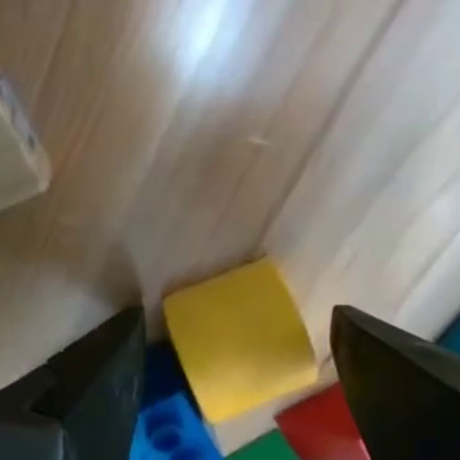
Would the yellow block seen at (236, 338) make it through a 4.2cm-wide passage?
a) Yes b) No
a
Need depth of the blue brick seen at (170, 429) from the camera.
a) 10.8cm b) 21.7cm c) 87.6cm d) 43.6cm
a
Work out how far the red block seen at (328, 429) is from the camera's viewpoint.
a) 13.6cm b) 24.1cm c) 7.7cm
a
